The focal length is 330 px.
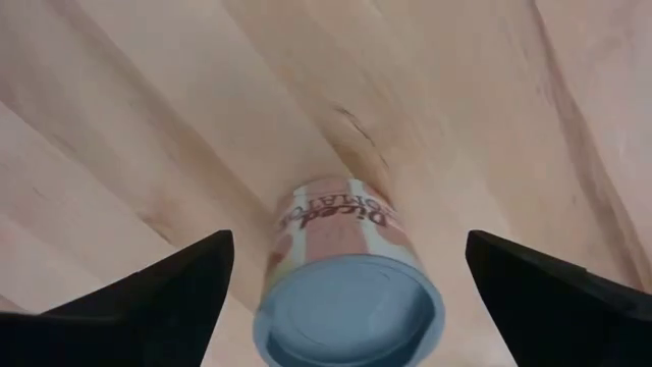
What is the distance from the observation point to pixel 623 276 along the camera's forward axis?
0.181 metres

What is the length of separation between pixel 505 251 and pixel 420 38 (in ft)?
0.266

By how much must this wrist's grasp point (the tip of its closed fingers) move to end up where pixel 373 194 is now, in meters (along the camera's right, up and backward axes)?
(0.010, 0.015, -0.032)

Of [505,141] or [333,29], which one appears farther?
[505,141]

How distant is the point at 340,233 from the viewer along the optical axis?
0.105 metres

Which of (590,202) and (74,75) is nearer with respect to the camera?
(74,75)

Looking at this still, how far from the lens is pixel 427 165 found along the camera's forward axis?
0.481 feet

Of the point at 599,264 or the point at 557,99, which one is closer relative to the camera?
the point at 557,99

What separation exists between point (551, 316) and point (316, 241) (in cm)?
6.3

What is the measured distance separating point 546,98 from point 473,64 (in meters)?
0.036

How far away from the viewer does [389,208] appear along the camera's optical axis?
143 mm

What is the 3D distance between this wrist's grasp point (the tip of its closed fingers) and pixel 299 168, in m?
0.049

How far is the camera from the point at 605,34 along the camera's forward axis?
0.125 m

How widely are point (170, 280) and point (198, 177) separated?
0.267ft

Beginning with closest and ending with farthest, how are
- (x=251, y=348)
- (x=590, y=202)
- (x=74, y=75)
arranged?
(x=74, y=75), (x=590, y=202), (x=251, y=348)

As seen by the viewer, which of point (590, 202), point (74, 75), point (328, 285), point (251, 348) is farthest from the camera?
point (251, 348)

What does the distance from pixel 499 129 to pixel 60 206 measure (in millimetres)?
196

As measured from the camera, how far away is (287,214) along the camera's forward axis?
0.130 metres

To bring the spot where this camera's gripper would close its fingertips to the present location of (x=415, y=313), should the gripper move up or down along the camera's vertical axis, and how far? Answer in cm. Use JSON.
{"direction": "down", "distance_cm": 2.4}

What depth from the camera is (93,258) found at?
0.162 m

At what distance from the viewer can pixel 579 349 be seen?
2.65 inches

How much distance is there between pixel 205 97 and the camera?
0.130 meters

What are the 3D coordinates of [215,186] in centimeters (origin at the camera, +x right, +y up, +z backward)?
(-4.8, -0.1, -14.7)

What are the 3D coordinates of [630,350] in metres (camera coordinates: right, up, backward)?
(0.053, -0.029, -0.058)

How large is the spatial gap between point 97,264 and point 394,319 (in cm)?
14.6

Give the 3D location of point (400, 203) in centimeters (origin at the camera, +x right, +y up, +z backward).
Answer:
(3.6, -0.9, -15.5)

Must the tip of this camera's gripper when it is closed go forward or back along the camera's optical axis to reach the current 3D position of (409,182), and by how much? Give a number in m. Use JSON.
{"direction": "forward", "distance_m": 0.041}
